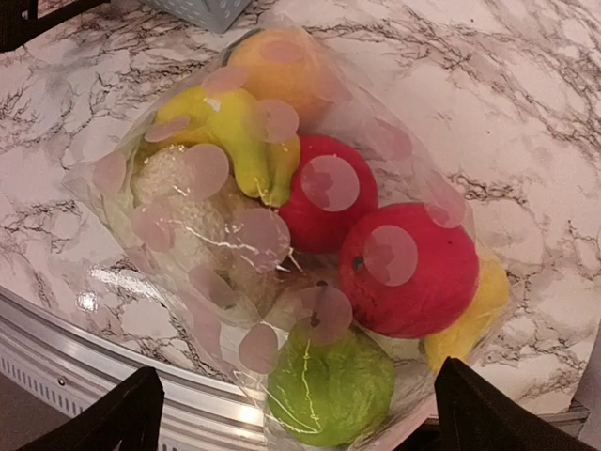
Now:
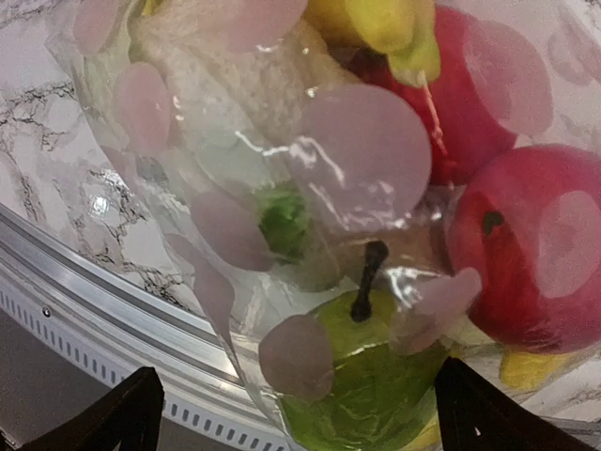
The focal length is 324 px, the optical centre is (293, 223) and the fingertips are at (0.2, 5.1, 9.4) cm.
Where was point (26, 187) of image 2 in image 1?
[40, 281]
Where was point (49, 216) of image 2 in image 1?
[61, 303]
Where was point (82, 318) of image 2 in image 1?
[92, 383]
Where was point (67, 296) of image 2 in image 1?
[77, 366]
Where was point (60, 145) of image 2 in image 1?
[67, 248]
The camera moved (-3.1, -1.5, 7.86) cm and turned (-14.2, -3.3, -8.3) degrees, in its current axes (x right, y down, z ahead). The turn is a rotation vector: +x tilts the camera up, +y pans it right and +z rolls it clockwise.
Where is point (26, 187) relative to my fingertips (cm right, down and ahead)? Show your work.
Same point in image 1: (40, 281)
Lens distortion: too large to triangulate
Depth by eye ≈ 20.6 cm
Right of the camera ≈ -22.3 cm
Down from the camera ≈ -3.0 cm
Offset = (right, down, depth) - fingertips = (-22.3, -3.0, 20.6) - (0.2, 5.1, 9.4) = (-22.5, -8.1, 11.2) cm
Between the fingers? no
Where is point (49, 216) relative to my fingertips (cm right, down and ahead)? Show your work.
Same point in image 1: (61, 303)
Lens distortion: too large to triangulate
Depth by eye ≈ 20.8 cm
Right of the camera ≈ -19.5 cm
Down from the camera ≈ -0.5 cm
Offset = (right, down, depth) - fingertips = (-19.5, -0.5, 20.8) - (0.2, 5.1, 9.4) = (-19.7, -5.6, 11.4) cm
Between the fingers? no
